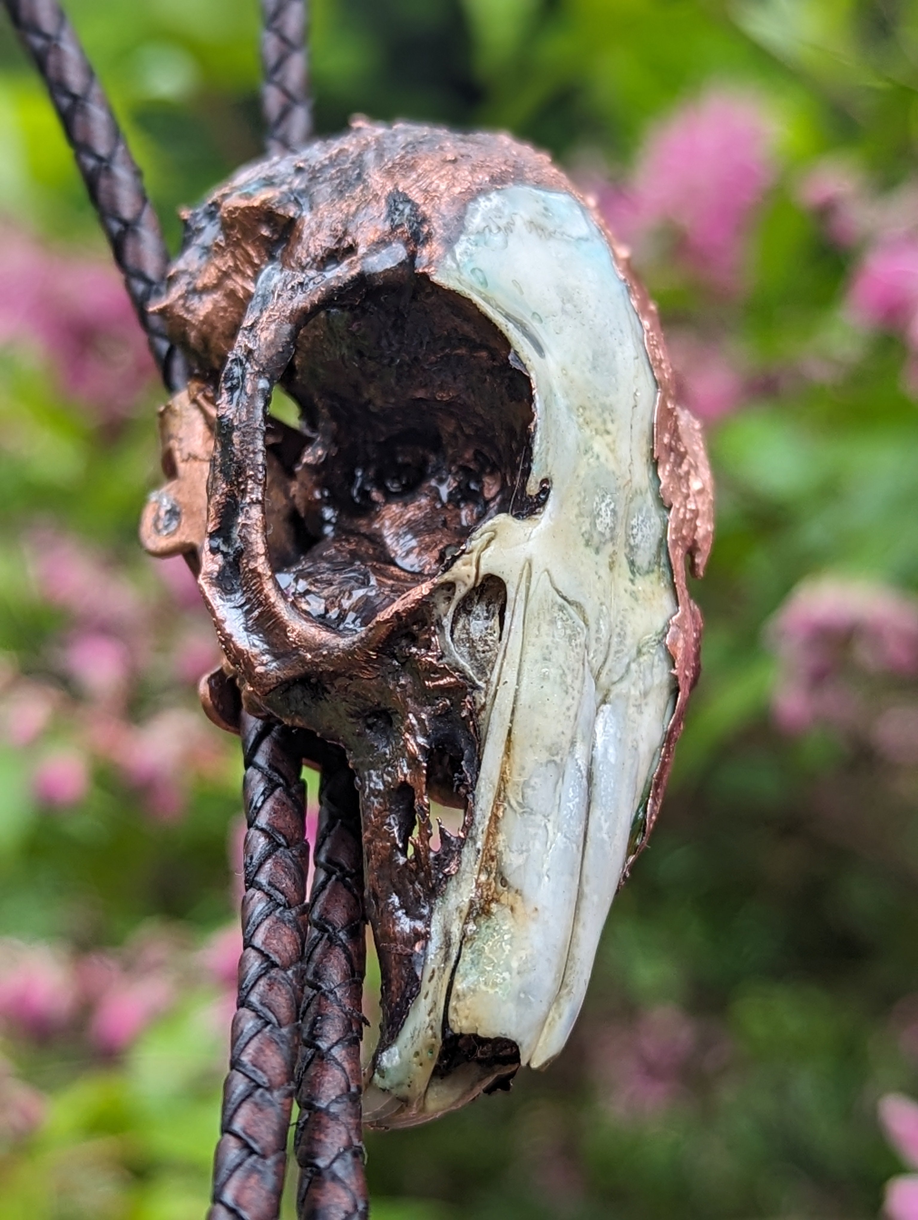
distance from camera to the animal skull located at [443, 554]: 108mm
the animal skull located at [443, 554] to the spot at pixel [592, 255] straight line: 21mm
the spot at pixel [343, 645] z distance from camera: 103mm
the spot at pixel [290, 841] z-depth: 108mm
